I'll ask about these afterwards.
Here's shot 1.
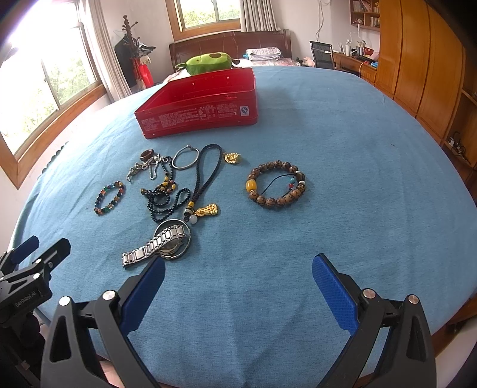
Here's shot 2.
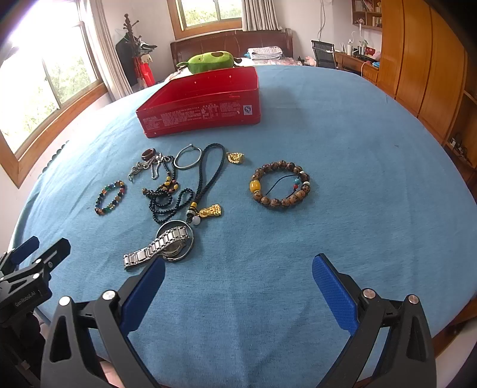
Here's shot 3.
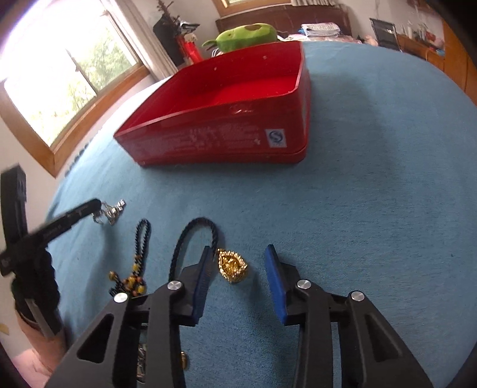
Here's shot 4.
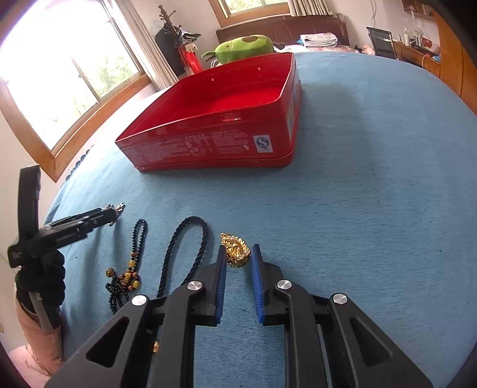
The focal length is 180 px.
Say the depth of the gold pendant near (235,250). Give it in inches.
5.0 in
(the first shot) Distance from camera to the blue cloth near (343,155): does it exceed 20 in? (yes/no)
No
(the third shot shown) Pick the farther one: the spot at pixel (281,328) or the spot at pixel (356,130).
The spot at pixel (356,130)
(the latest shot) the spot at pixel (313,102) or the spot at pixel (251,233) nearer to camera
The spot at pixel (251,233)
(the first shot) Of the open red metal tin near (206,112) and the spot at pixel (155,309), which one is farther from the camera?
The open red metal tin near (206,112)
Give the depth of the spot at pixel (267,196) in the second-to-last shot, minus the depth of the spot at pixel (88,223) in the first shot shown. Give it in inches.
-3.0 in
